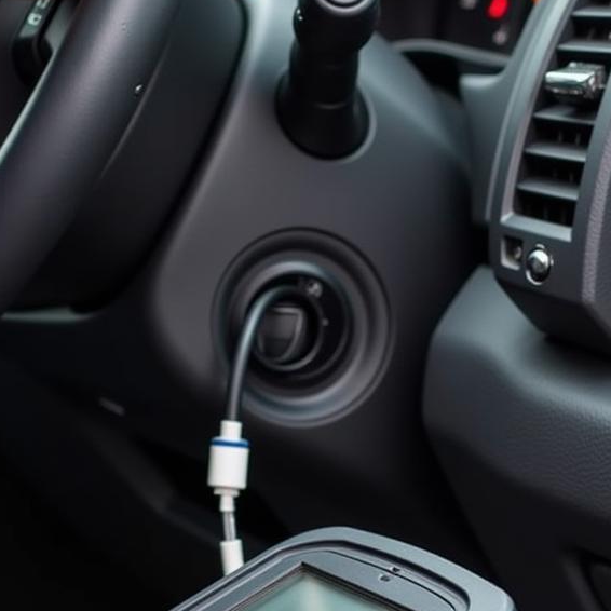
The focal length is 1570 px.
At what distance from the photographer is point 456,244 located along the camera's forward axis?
925 millimetres

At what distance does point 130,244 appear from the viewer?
34.6 inches

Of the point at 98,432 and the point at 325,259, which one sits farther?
the point at 98,432

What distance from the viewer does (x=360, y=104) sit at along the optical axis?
0.90m

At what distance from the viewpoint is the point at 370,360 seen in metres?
0.91

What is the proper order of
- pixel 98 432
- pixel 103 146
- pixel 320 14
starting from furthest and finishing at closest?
pixel 98 432
pixel 320 14
pixel 103 146

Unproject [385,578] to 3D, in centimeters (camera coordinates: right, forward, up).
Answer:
(3, 68, -12)

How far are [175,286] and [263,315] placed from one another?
0.05 meters

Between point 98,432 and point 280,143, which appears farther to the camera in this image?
point 98,432

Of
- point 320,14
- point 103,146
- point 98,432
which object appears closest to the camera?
point 103,146

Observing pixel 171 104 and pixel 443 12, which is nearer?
pixel 171 104

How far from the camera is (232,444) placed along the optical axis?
32.0 inches

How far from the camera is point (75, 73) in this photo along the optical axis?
0.66 m

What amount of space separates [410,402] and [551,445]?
0.16m

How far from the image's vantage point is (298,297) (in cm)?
89

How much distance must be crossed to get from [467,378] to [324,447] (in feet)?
0.36

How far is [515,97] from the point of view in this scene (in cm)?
84

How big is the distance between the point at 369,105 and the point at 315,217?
7 cm

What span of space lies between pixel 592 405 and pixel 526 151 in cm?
14

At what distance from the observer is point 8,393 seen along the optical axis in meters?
1.18

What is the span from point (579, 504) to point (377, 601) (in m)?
0.14

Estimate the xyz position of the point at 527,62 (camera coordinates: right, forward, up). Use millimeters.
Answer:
(116, 839, 128)

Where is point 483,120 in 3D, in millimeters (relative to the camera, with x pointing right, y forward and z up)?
(101, 911, 106)
